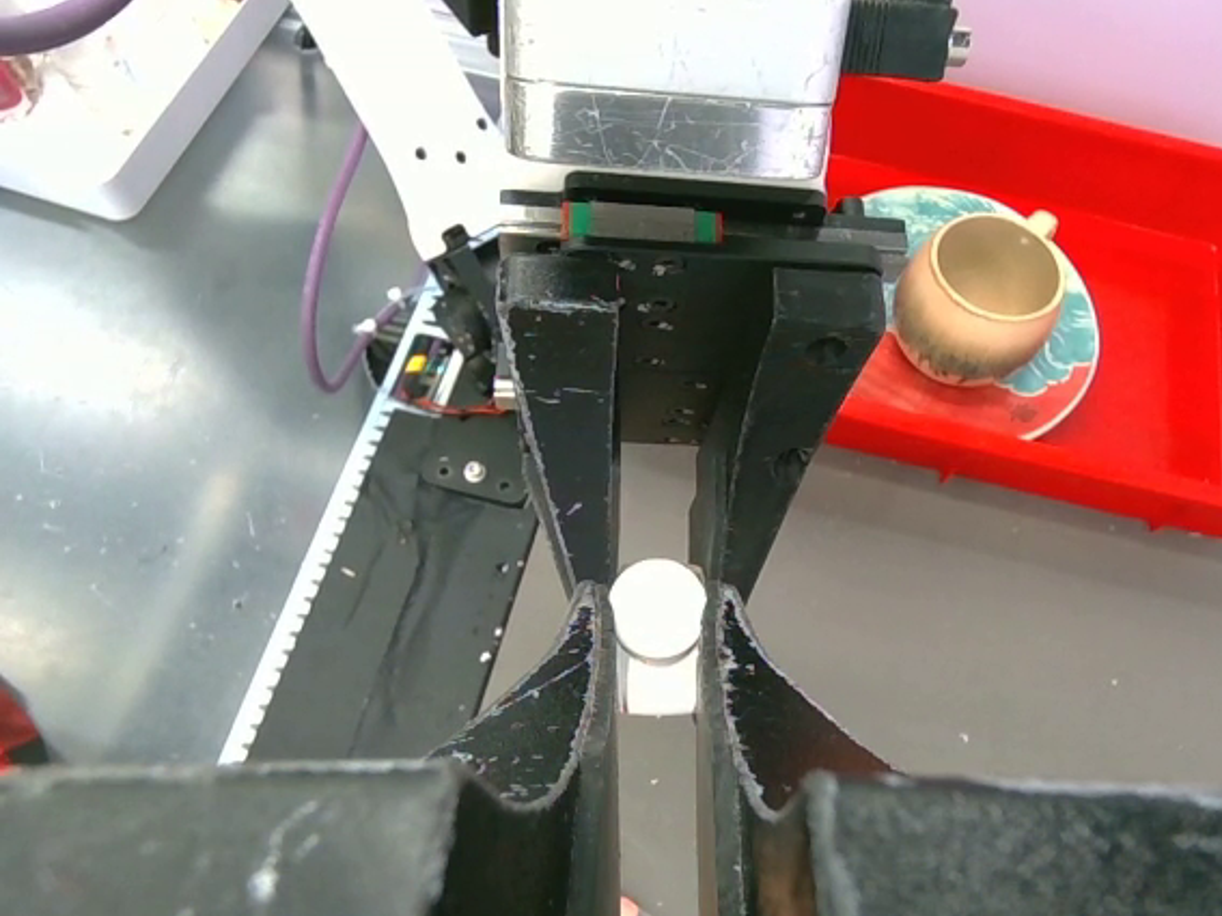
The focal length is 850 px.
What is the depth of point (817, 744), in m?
0.083
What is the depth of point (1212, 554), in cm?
56.6
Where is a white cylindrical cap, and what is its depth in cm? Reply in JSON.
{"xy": [658, 595], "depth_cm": 13.2}
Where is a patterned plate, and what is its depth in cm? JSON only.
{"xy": [1042, 391], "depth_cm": 57.9}
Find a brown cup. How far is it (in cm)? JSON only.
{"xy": [955, 311], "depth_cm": 50.7}
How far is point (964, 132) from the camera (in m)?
0.628
